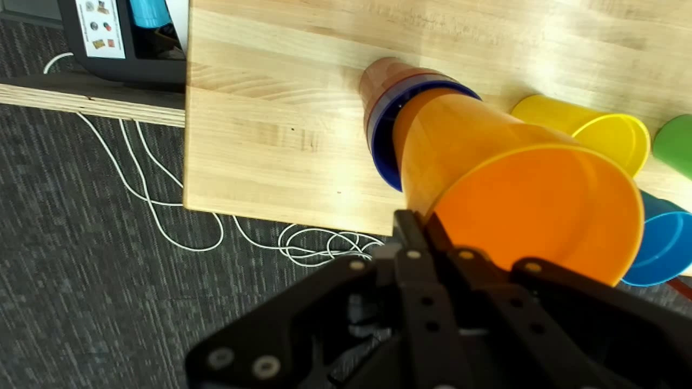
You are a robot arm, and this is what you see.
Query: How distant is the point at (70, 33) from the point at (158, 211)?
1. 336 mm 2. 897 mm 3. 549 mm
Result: 2
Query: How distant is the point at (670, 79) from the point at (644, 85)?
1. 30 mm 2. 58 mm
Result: 1
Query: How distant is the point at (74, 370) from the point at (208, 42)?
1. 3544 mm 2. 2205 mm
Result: 2
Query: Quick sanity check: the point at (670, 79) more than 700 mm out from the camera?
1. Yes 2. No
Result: 2
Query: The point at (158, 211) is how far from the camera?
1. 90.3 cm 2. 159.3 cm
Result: 2
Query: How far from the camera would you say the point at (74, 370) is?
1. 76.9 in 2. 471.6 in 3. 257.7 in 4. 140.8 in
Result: 1
